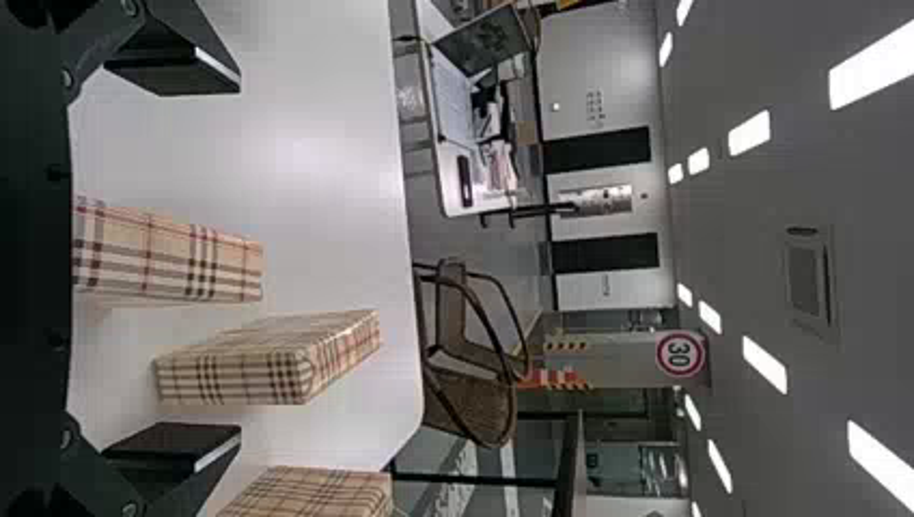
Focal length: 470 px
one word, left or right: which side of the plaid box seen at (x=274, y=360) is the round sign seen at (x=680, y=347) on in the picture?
right
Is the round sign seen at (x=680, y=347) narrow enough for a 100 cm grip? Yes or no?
yes
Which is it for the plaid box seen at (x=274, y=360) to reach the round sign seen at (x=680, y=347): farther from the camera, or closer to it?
farther
